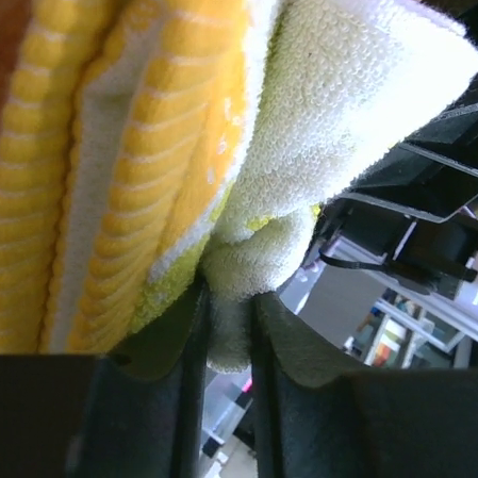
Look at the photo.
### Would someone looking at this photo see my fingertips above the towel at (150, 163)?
No.

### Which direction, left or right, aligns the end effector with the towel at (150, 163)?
Left.

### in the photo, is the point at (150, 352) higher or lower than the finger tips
Lower.

